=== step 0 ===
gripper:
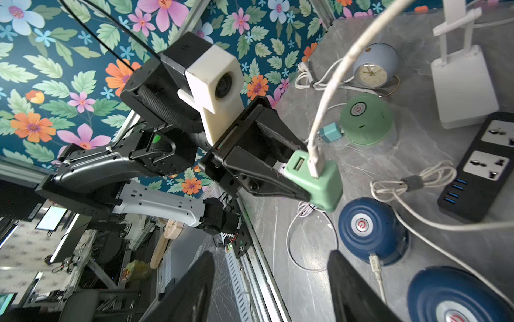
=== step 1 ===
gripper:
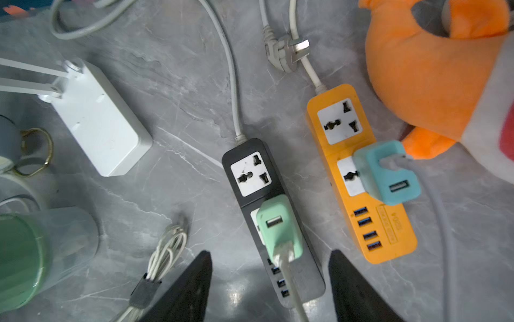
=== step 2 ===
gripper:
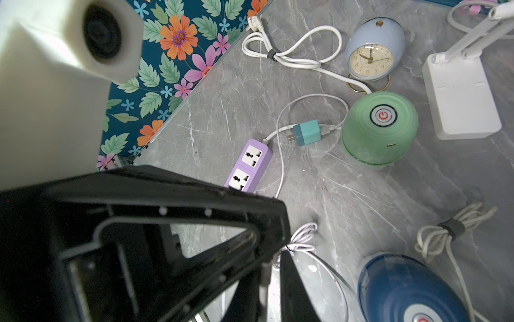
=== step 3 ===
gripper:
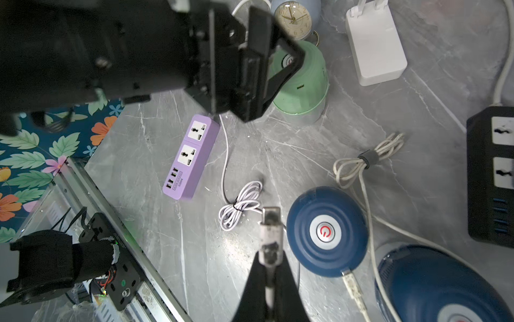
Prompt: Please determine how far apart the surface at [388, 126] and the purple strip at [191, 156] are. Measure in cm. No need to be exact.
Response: I'd say 35 cm.

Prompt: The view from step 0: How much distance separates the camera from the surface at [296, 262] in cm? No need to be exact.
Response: 43 cm, roughly.

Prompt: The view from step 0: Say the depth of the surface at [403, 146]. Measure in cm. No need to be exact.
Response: The depth is 35 cm.

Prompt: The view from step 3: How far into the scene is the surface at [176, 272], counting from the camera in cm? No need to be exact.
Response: Roughly 35 cm.

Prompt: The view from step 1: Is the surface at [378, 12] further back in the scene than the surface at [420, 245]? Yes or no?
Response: no

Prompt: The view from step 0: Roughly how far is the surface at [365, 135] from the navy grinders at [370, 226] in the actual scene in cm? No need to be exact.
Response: Around 15 cm, point to point.

